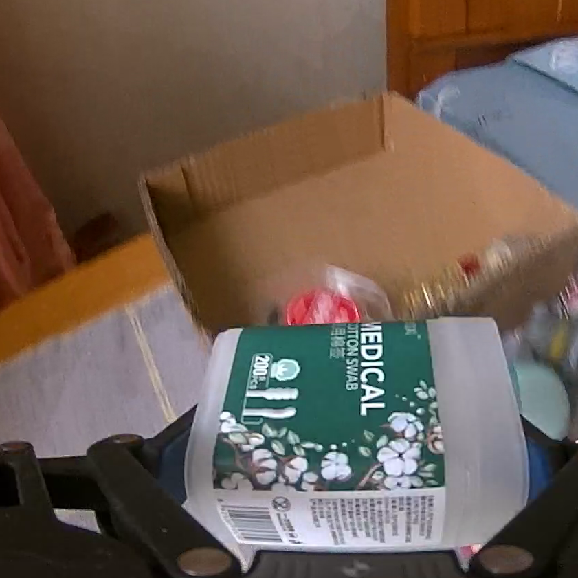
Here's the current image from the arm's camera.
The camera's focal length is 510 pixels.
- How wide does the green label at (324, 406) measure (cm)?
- about 5.1 centimeters
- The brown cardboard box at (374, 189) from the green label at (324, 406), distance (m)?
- about 0.362 meters
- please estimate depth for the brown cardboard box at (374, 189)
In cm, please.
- about 45.7 centimeters
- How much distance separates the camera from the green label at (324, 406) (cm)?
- about 11.6 centimeters
